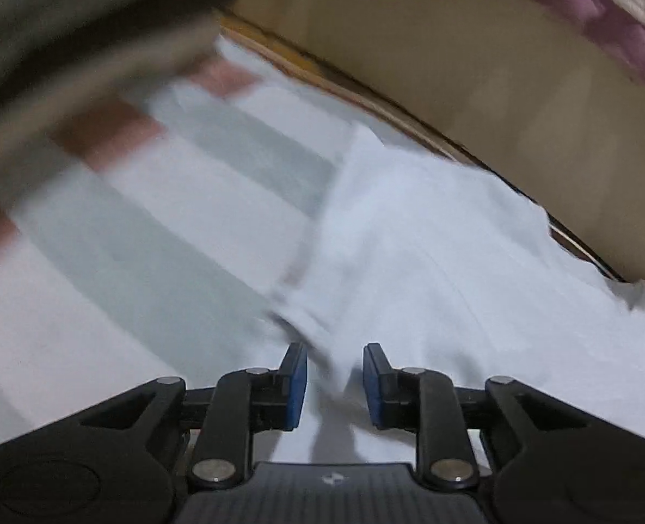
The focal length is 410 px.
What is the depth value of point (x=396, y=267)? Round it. 9 in
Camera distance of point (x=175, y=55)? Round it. 12 in
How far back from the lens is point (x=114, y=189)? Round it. 9 in
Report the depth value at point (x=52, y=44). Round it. 7 in
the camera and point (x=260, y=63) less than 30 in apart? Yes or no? yes
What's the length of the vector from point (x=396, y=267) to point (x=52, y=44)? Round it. 10 in
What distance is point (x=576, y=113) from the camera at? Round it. 13 in
